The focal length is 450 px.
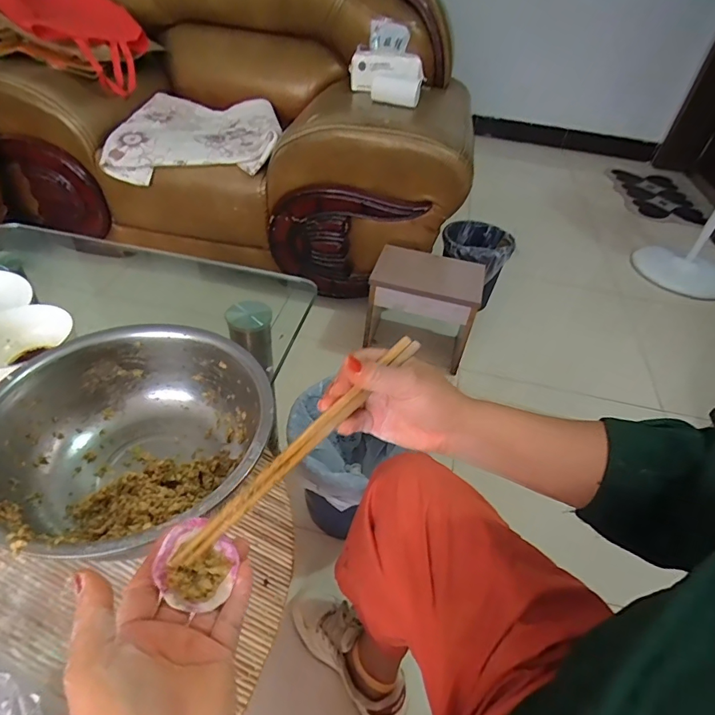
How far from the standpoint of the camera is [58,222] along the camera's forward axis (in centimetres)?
138.0

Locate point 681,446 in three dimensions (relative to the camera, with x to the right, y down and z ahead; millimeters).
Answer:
(269, 74, 373)

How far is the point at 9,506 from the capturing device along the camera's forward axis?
0.397 m

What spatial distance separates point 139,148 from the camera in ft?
4.084

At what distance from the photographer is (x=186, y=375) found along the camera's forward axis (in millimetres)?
584

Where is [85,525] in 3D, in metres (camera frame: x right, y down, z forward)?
(-0.286, 0.176, 0.472)

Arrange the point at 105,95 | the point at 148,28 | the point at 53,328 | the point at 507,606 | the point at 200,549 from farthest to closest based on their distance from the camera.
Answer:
the point at 148,28 → the point at 105,95 → the point at 53,328 → the point at 507,606 → the point at 200,549

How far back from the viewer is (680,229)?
2003mm

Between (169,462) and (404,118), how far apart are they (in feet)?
3.484

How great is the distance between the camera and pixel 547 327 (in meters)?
1.565

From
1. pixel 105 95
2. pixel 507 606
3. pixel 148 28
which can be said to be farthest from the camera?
pixel 148 28

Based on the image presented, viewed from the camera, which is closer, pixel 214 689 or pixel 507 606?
pixel 214 689

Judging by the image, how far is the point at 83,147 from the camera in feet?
4.123

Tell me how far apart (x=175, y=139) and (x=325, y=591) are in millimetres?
1204

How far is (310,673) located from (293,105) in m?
1.594

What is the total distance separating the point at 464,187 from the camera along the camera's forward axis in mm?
1179

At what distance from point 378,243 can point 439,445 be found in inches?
38.83

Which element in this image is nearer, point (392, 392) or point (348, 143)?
point (392, 392)

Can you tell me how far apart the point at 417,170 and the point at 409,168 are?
0.071 feet

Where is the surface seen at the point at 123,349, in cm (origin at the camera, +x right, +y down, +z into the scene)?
(-28.5, -0.9, 54.5)

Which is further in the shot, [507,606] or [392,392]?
[507,606]

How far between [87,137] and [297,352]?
2.727 ft

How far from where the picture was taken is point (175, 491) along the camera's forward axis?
48.6 centimetres
